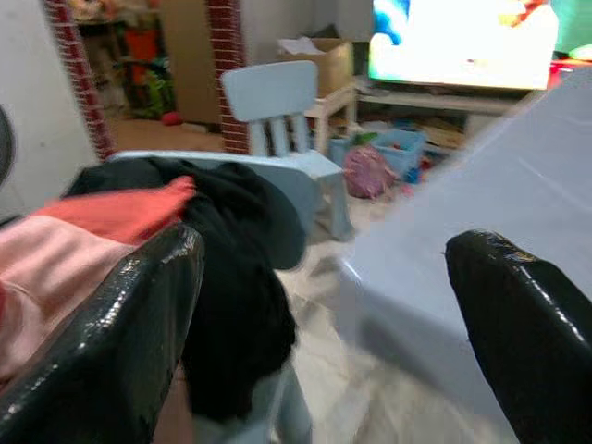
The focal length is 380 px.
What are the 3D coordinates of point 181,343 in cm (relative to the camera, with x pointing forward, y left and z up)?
(9.1, 2.7, -3.0)

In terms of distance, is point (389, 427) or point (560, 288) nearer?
point (560, 288)

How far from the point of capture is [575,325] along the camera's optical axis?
6.2 centimetres

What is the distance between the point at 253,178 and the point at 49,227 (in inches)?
9.72

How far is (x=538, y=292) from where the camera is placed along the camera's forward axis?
6.8cm

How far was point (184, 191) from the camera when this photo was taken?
0.444 metres

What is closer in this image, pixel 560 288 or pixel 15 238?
pixel 560 288

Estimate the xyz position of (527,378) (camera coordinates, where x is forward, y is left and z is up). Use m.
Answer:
(0.071, -0.044, -0.031)

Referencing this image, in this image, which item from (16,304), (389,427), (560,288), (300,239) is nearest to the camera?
(560,288)

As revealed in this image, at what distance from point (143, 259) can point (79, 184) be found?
1.761 feet

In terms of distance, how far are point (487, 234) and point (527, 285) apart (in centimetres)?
2.4

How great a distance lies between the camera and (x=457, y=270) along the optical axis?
98mm

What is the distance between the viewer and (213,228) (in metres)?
0.396

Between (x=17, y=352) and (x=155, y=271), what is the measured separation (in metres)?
0.257

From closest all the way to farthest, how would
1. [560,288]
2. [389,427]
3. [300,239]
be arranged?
[560,288] < [300,239] < [389,427]

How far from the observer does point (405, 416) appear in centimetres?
90.0

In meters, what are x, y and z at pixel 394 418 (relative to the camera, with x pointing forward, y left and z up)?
(0.899, -0.237, -0.481)

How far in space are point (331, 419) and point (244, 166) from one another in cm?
69.0

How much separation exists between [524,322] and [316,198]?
0.487 metres

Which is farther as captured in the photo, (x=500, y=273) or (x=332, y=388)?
(x=332, y=388)

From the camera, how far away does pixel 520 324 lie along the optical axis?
0.237 ft

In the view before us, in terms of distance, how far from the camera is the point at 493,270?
3.17 inches

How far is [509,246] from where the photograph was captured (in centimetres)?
8.4
